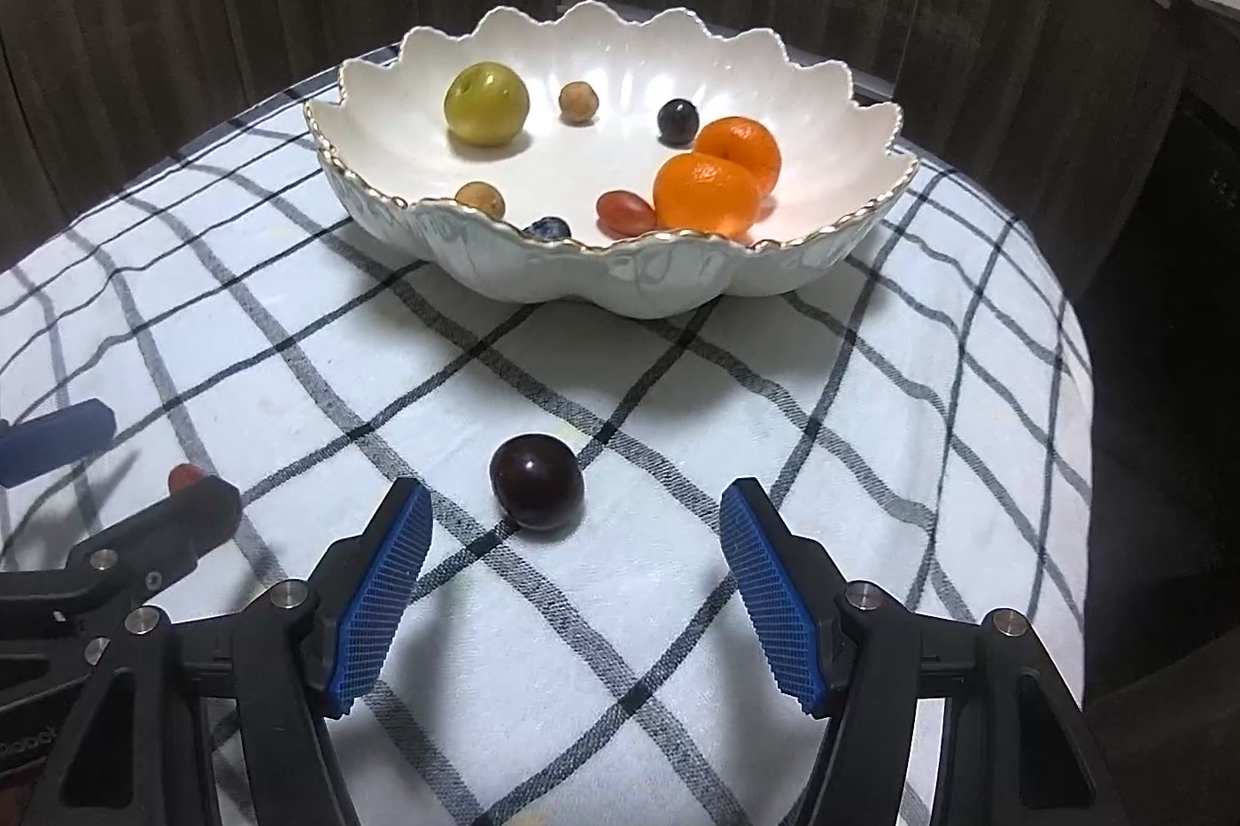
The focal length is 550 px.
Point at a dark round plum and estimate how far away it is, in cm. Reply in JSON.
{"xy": [535, 477], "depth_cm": 14.3}
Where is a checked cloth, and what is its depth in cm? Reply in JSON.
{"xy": [575, 709], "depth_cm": 11.5}
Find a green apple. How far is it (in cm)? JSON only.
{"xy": [486, 102], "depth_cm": 27.0}
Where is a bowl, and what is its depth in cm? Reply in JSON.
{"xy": [392, 165], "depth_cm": 26.2}
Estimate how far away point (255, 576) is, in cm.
13.3
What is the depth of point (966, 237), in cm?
25.8
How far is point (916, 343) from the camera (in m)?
0.203
